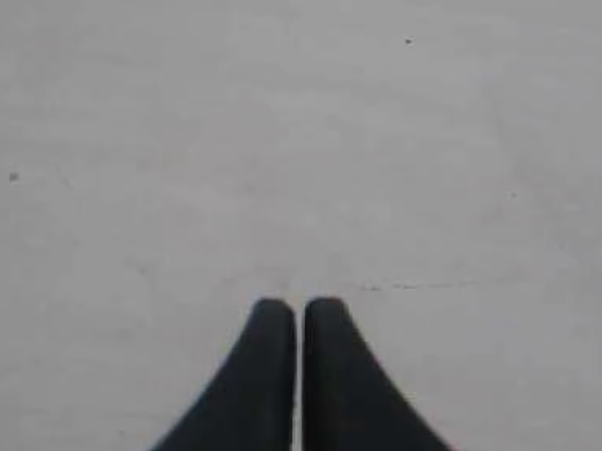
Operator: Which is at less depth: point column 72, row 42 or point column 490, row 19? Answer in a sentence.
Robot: Looking at point column 72, row 42 and point column 490, row 19, the camera sits closer to point column 72, row 42.
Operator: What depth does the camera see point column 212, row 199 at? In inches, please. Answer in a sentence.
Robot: The z-distance from the camera to point column 212, row 199 is 15 in.
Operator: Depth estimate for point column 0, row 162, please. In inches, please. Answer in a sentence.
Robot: The scene depth at point column 0, row 162 is 15 in.
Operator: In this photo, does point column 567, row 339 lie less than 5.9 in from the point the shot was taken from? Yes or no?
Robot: No.
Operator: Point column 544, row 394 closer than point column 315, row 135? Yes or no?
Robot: Yes.
